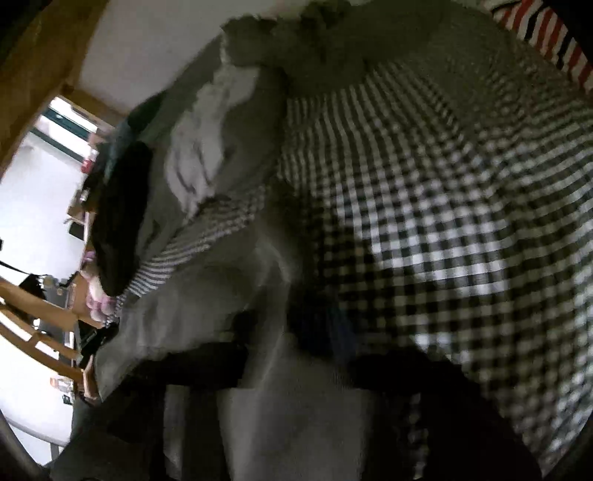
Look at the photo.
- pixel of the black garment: [118, 207]
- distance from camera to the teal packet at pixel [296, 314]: Not in frame
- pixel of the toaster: No toaster in this image
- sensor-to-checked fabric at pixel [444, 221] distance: 0.145m
